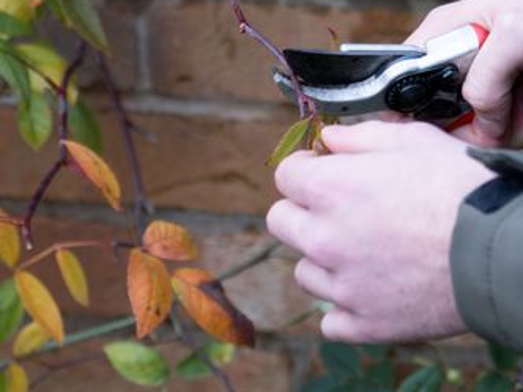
<question>Across, is the orange leaf at x=148, y=292 bigger than 10 millimeters? Yes or no?</question>
<answer>Yes</answer>
<question>how long the orange leaf at x=148, y=292 is?</question>
<answer>Approximately 40 millimeters</answer>
